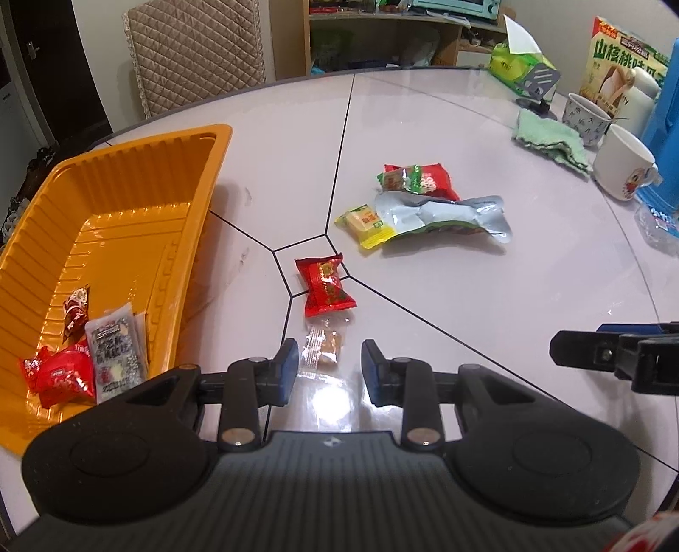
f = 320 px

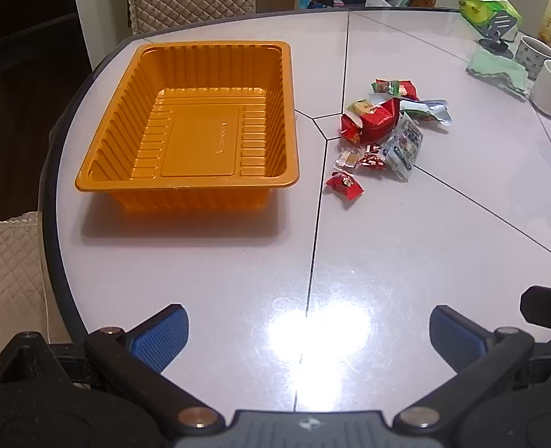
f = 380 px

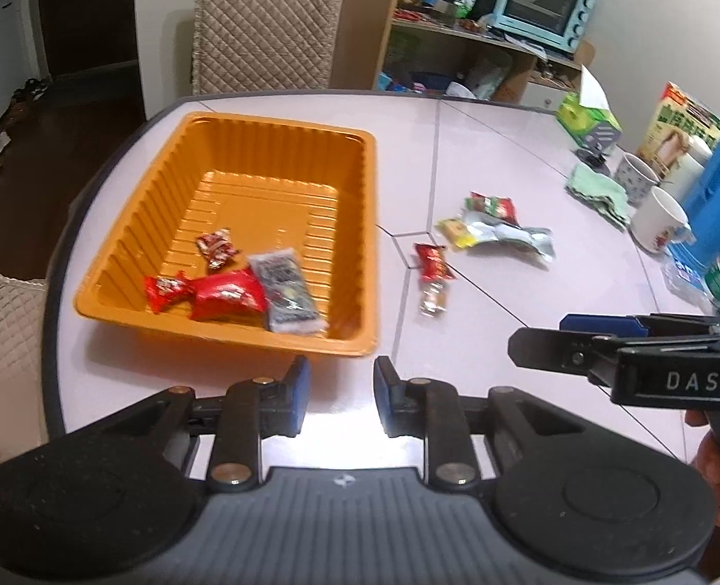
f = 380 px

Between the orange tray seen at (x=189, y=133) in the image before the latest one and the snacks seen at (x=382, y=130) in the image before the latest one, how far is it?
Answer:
24.3 cm
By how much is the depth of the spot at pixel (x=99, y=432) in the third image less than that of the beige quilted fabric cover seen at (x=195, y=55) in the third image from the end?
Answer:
71.2 cm
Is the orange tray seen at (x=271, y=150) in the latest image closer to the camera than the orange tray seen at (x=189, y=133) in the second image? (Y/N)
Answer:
Y
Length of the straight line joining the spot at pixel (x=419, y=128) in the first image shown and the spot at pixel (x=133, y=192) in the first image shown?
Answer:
34.1 cm
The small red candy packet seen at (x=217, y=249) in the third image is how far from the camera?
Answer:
33.0 cm
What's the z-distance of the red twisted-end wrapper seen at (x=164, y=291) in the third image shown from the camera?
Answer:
29.1 cm
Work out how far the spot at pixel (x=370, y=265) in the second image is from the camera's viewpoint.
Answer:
36.7 cm
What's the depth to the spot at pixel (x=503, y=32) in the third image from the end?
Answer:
88.1 cm
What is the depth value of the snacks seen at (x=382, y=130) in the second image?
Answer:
44.9 cm
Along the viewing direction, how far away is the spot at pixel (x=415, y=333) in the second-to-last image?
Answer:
32.6 cm
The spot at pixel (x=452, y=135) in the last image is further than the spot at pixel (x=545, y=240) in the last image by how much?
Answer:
15.9 cm
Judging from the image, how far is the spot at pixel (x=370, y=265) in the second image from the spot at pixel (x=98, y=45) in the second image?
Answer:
151.0 cm
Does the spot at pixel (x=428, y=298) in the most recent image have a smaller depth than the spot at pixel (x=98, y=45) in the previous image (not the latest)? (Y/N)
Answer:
Y
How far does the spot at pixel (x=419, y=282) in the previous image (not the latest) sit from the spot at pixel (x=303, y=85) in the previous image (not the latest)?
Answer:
34.2 cm
